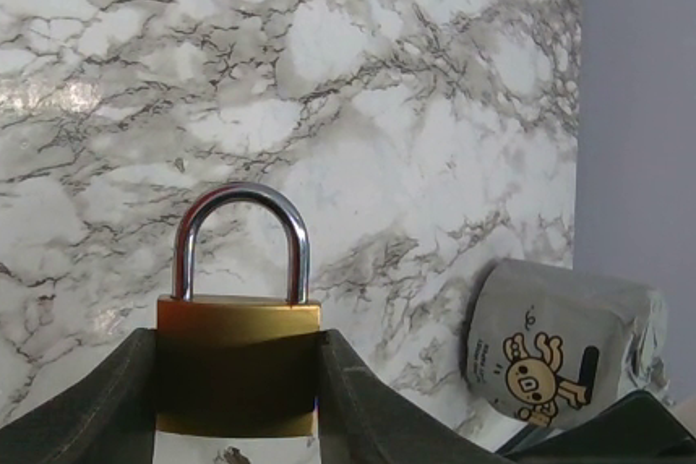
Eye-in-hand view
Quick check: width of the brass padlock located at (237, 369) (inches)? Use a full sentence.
To grasp the brass padlock located at (237, 369), the gripper must open about 1.4 in.
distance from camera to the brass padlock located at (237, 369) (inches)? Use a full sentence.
In this image, the depth of the brass padlock located at (237, 369) is roughly 5.4 in.
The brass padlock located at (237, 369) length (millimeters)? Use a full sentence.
At its longest, the brass padlock located at (237, 369) measures roughly 55 mm.
